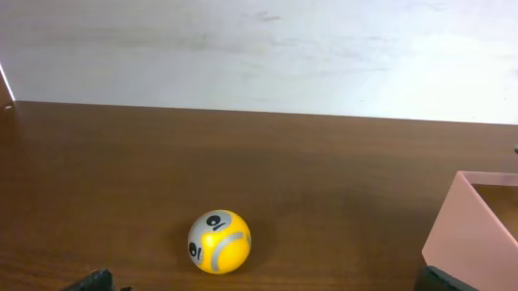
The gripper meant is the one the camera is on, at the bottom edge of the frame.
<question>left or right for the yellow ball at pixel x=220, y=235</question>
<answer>left</answer>
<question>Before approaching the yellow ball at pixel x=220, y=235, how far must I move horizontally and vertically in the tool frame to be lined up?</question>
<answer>Go 1.7 in left and 3.8 in down.</answer>
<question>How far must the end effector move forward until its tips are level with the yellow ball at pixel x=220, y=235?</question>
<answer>About 6.0 in, forward only.</answer>
